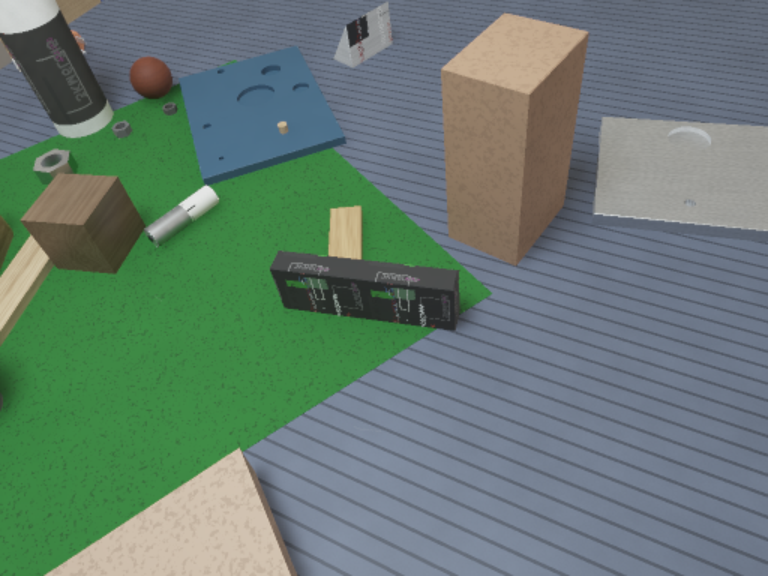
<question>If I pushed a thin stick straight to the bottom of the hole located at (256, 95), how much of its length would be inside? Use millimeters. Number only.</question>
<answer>5</answer>
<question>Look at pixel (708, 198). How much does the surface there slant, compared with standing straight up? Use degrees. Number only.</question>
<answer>90</answer>
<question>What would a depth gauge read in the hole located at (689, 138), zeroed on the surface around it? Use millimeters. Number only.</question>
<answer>5</answer>
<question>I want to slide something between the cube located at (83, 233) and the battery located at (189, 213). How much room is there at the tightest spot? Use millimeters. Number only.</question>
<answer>12</answer>
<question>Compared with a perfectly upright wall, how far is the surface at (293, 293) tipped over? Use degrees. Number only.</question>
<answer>0</answer>
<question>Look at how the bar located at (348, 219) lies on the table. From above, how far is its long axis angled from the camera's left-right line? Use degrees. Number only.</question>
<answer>89</answer>
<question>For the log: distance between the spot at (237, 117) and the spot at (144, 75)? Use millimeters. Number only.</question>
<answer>115</answer>
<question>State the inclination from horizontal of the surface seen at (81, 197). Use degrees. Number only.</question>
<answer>0</answer>
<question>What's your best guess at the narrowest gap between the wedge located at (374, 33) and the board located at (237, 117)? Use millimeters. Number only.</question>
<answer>32</answer>
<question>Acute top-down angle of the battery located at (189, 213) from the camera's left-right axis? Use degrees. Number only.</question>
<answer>49</answer>
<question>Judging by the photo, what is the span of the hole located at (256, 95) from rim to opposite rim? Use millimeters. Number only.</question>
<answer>39</answer>
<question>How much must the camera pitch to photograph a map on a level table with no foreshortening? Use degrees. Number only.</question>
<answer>41</answer>
